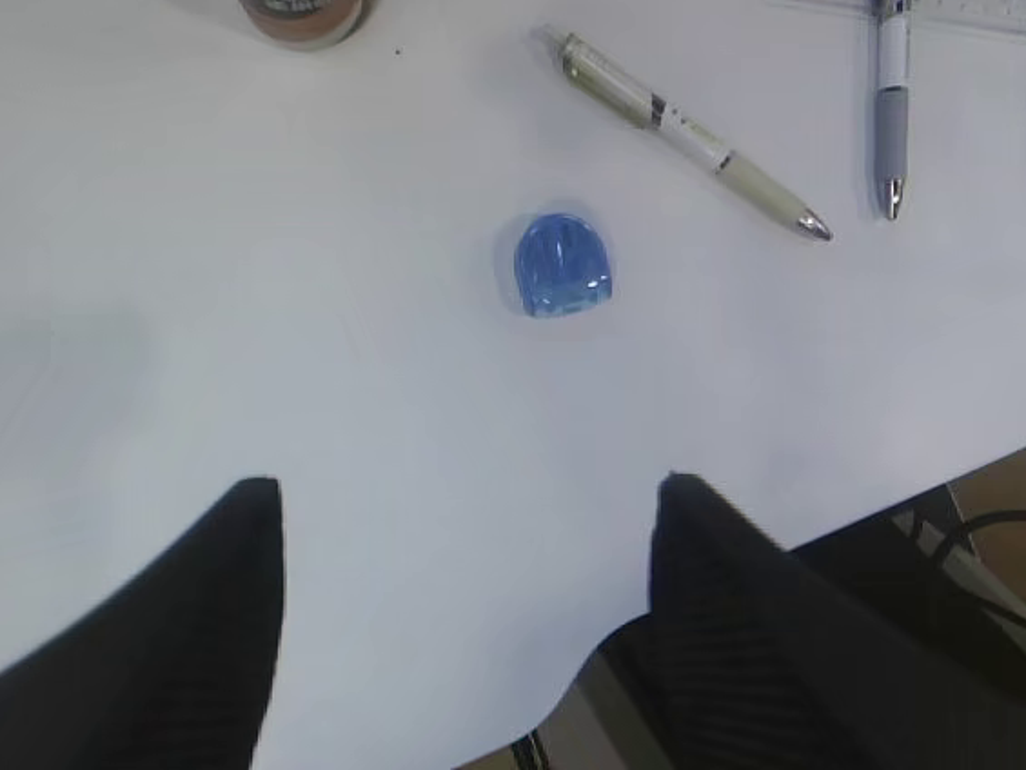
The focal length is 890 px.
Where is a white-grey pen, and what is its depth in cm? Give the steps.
Position in the image: (609, 84)
Edge pixels: (550, 42), (828, 241)
Size in pixels = sqrt((828 - 550)^2 + (241 - 42)^2) = 342 px
Physical size: about 14.3 cm
Distance = focal length * physical size / size in pixels = 890 * 14.3 / 342 = 37.2 cm
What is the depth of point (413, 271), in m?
0.37
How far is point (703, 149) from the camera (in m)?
0.37
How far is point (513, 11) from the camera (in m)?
0.38
